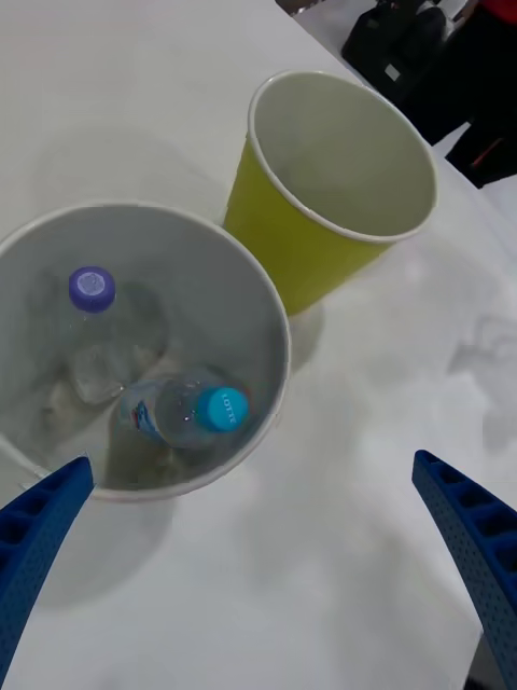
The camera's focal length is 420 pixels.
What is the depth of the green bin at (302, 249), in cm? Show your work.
True size ~ 18.8 cm
Edge pixels: (256, 93), (376, 256)
Apparent size = sqrt((376 - 256)**2 + (256 - 93)**2) = 202 px
Distance from the camera = focal length * true size / apparent size = 420 * 18.8 / 202 = 39.1 cm
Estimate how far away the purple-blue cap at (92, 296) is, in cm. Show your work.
True size ~ 3.2 cm
Edge pixels: (92, 266), (92, 313)
Apparent size = 313 - 266 = 47 px
Distance from the camera = focal length * true size / apparent size = 420 * 3.2 / 47 = 28.6 cm
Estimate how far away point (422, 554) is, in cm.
52.7
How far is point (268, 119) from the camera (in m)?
0.438
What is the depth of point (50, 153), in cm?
55.8
